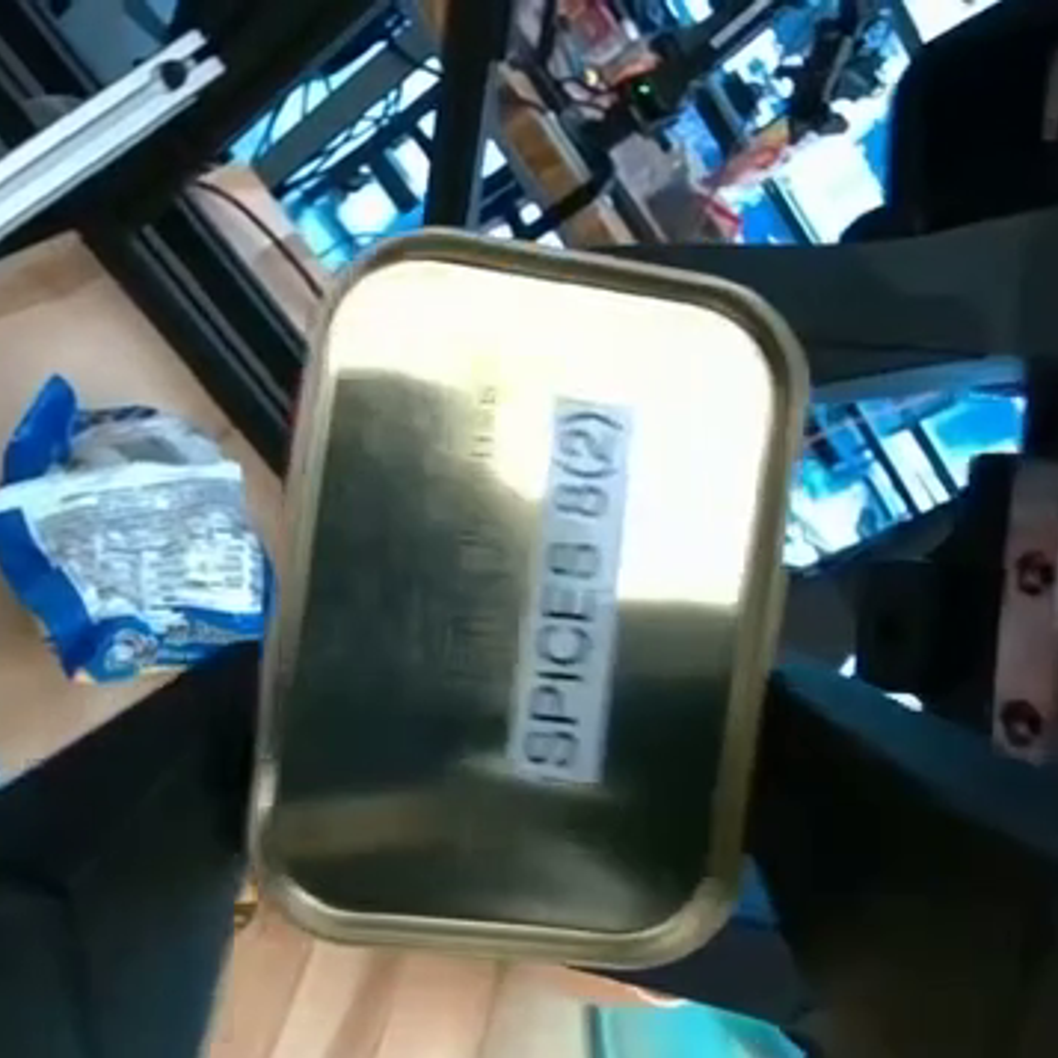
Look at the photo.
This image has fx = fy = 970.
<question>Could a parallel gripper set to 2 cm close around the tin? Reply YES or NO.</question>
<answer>NO</answer>
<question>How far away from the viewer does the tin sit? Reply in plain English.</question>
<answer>It's about 9.0 cm away.</answer>
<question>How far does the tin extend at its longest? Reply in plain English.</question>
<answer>6.6 cm or so.</answer>
